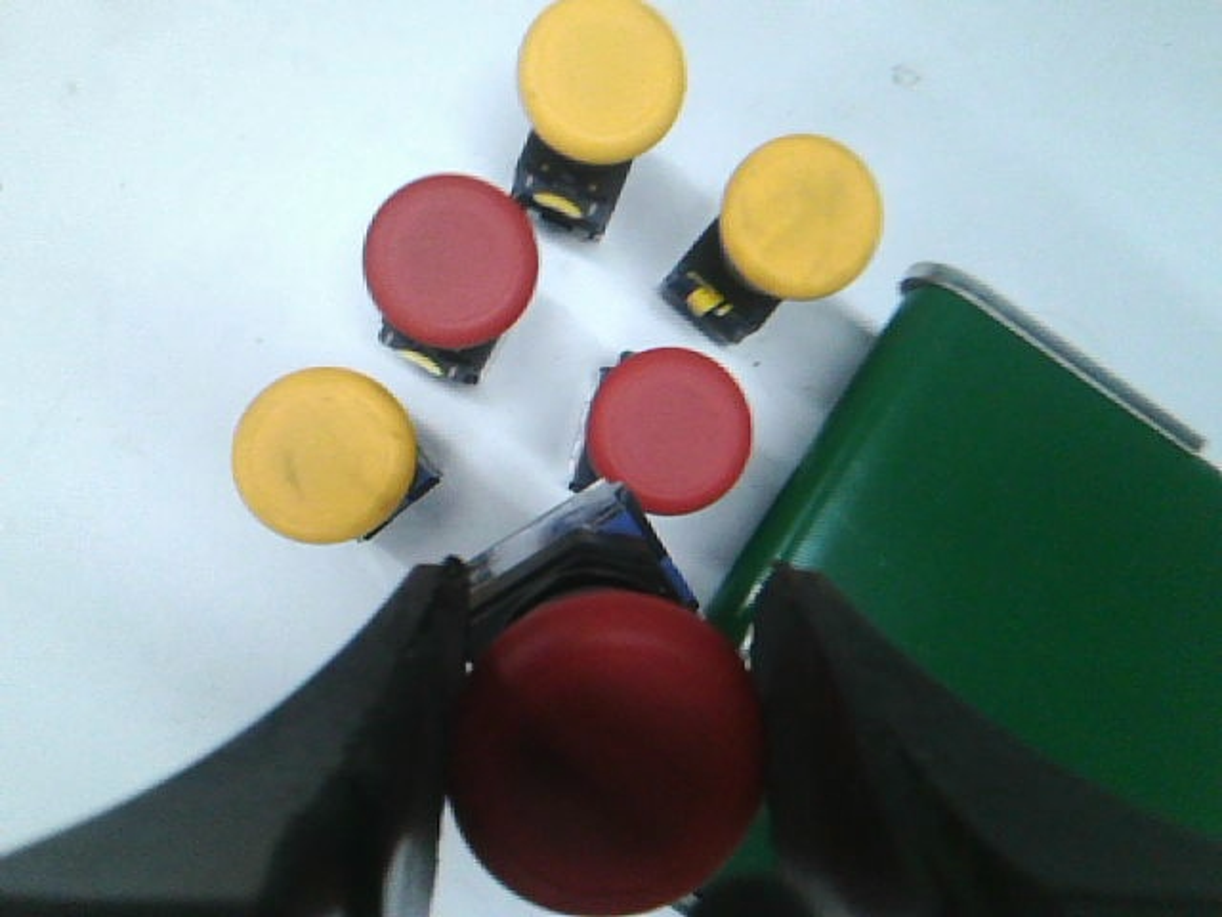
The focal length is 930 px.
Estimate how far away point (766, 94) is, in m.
0.293
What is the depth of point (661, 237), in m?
0.286
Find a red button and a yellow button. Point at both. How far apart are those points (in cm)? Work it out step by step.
Red button: pixel (451, 256), depth ≈ 20.5 cm
Yellow button: pixel (325, 440), depth ≈ 20.2 cm
Gap in the image plane ≈ 4.8 cm
Depth gap = 20.5 - 20.2 = 0.3 cm
Distance = √(gap in the image plane² + depth gap²) = √(4.8² + 0.3²) = 4.8 cm
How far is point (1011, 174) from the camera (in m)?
0.303
